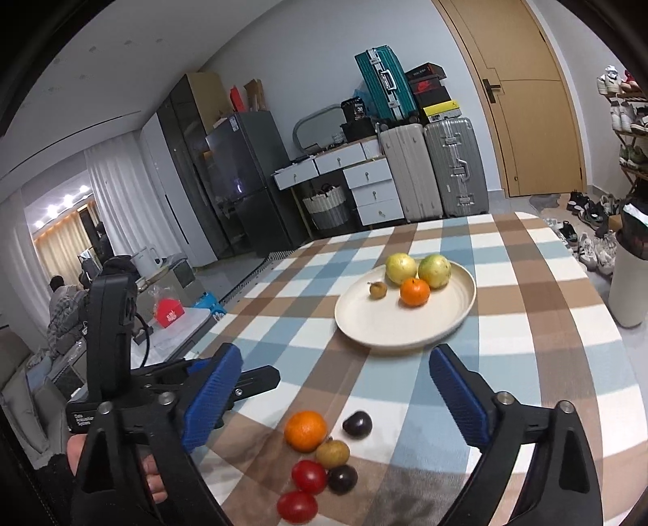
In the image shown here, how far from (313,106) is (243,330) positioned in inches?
92.92

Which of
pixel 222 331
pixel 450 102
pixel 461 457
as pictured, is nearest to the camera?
pixel 461 457

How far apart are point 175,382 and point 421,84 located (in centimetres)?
203.9

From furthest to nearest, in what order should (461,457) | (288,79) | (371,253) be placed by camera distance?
1. (288,79)
2. (371,253)
3. (461,457)

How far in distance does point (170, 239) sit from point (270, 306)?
3.653 metres

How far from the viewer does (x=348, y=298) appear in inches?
15.15

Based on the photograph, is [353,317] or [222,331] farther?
[222,331]

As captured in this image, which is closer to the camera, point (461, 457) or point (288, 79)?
point (461, 457)

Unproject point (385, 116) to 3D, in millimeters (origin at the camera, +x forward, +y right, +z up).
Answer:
(1476, 355, 1172)

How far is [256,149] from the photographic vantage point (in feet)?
6.491

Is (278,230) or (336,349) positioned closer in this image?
(336,349)

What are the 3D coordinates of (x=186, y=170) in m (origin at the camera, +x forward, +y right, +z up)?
(2.475, -1.867, 1.368)

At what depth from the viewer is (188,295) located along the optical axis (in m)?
1.750

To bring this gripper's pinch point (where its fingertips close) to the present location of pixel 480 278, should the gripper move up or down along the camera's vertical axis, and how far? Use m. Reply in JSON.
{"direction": "up", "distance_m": 0.039}

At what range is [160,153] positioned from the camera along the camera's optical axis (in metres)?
2.447

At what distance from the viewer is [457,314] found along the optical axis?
28.4 centimetres

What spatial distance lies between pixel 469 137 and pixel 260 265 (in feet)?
7.091

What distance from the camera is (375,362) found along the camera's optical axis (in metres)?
0.276

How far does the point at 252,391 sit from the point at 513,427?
0.162 m

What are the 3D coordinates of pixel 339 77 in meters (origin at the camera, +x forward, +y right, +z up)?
(1.723, 0.028, 1.874)

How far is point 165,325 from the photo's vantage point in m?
0.882

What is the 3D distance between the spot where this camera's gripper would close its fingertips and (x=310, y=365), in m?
0.198

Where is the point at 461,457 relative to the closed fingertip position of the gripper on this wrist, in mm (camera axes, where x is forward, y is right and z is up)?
(14, 100, -106)

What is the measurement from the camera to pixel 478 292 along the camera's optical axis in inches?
12.22

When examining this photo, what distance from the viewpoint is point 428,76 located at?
1.253 meters

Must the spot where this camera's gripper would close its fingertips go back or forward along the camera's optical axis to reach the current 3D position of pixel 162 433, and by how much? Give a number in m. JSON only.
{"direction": "back", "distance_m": 0.080}

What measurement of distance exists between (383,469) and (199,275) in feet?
12.146
